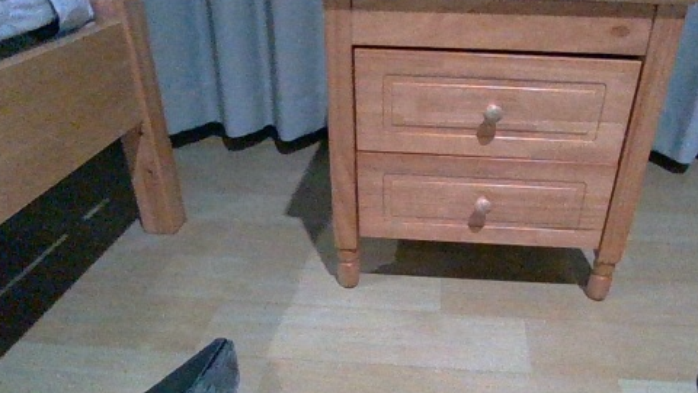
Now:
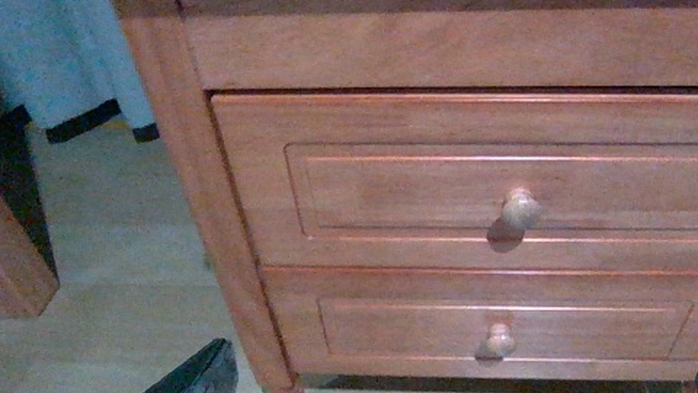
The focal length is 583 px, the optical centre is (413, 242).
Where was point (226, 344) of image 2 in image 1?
on the gripper
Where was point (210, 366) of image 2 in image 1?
on the gripper
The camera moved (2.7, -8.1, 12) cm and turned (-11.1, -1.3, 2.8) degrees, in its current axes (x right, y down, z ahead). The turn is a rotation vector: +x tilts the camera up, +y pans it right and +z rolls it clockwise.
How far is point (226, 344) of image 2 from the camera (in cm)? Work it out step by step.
In image 1: it moves with the camera, so can't triangulate
Estimated depth: about 9.9 cm
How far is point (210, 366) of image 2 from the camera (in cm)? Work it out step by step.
In image 1: it moves with the camera, so can't triangulate
Estimated depth: about 9.2 cm
